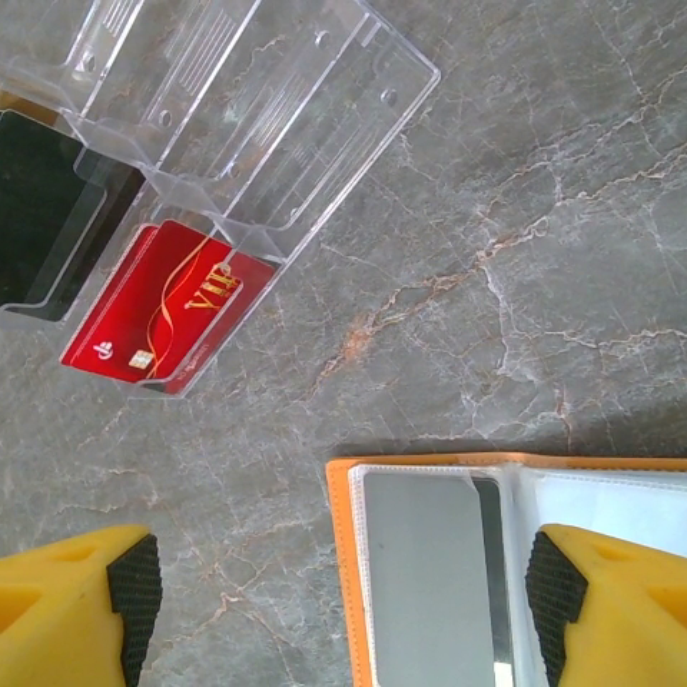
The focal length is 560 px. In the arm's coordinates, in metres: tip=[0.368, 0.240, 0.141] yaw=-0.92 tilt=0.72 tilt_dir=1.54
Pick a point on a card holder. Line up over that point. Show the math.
Card holder: at (621, 501)
Going straight down, the gripper lands at: (541, 432)
Gap right in the picture ≈ 0.027 m
Gap up in the picture ≈ -0.016 m
Picture right, in the arm's axes = (cos(yaw), sin(yaw)) = (cos(-0.92), sin(-0.92)) = (0.606, -0.796)
Picture up, in the arm's axes = (-sin(yaw), cos(yaw)) = (0.796, 0.606)
Move = gap right × picture right + gap up × picture up = 0.027 × (0.606, -0.796) + (-0.016) × (0.796, 0.606) = (0.004, -0.031) m
New position = tip + move = (0.368, 0.240) + (0.004, -0.031) = (0.372, 0.209) m
Length of the move = √(0.004² + (-0.031)²) = 0.031 m
Lined up to begin with (within 0.02 m)? 0.031 ≥ 0.02, so no
